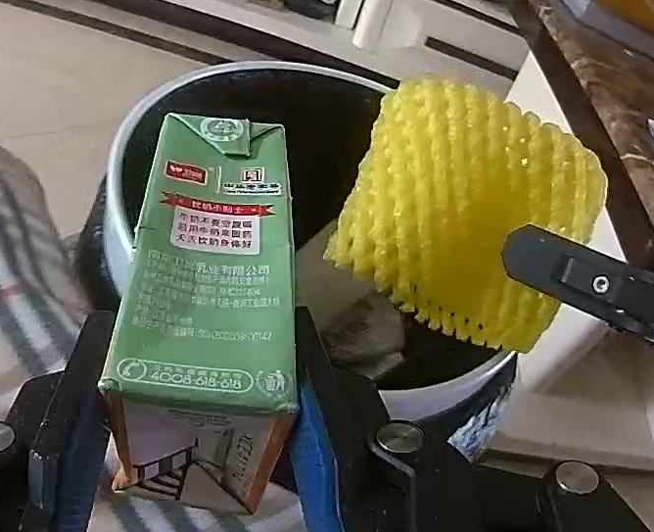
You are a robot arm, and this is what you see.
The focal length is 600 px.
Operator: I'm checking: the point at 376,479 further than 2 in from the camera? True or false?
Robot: true
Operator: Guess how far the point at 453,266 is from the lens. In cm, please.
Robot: It's 19.5 cm away.
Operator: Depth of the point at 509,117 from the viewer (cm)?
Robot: I'd estimate 19.2 cm.
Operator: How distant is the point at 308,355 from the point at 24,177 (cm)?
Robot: Best guess: 21.6 cm.
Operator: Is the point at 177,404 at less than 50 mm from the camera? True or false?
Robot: false
